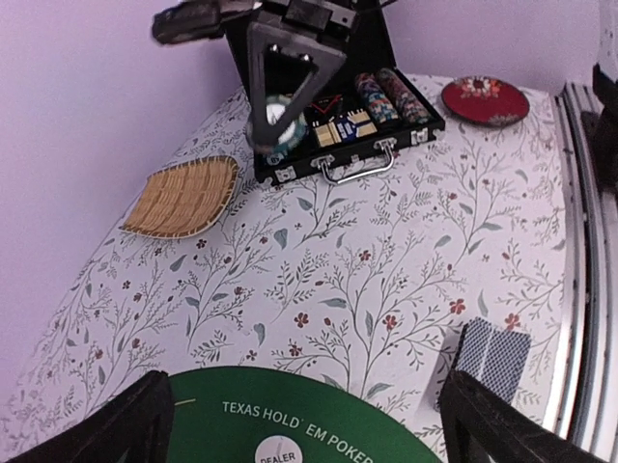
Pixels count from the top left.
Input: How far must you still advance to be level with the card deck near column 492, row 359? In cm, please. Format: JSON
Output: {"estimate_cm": 10.9}
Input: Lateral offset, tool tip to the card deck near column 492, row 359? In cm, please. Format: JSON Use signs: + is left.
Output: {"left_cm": -16.5}
